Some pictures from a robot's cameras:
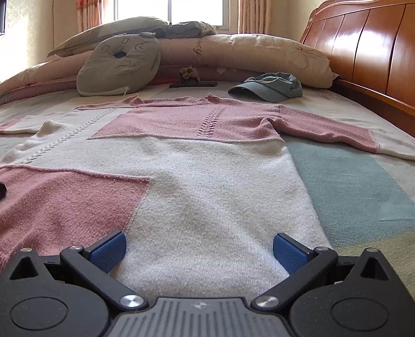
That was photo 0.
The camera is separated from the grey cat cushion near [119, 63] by 70.6 cm.
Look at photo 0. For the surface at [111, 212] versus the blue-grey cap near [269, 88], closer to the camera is the surface at [111, 212].
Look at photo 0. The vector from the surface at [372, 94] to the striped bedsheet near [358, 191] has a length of 68.3 cm.
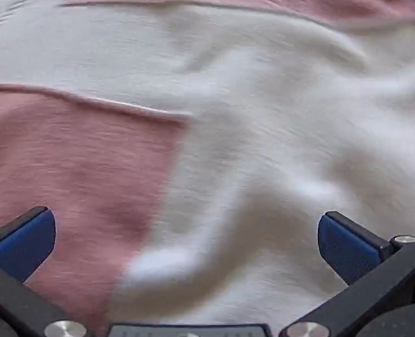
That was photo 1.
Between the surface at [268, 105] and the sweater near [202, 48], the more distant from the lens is the sweater near [202, 48].
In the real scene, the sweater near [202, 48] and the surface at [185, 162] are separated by 8.5 cm, point to point.
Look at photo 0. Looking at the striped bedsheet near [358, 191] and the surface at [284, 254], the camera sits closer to the surface at [284, 254].
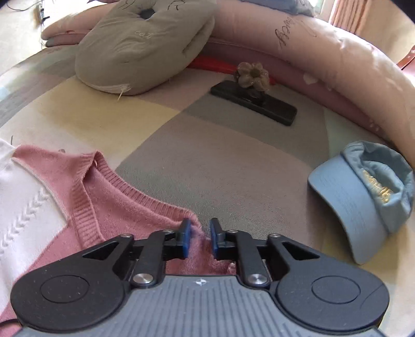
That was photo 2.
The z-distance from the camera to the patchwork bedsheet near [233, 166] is 22.4 cm.
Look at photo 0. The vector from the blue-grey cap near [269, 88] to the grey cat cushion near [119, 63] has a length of 51.2 cm.
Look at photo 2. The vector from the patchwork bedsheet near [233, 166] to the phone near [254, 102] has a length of 15.0 cm.
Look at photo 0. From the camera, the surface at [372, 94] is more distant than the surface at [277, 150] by 37.4 cm.
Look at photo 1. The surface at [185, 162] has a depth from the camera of 19.7 cm.
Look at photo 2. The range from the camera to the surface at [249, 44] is 34.7 cm.
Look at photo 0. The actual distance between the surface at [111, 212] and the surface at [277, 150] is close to 19.0 cm.
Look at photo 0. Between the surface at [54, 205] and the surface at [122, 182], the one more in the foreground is the surface at [54, 205].
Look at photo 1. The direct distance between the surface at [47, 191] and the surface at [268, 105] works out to 12.1 cm.
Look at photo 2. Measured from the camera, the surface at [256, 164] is 22.9 cm away.
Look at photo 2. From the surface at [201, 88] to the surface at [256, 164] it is 20.0 cm.
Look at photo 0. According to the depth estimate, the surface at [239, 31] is 215.9 cm from the camera.
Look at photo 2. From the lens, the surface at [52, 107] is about 27.3 cm away.
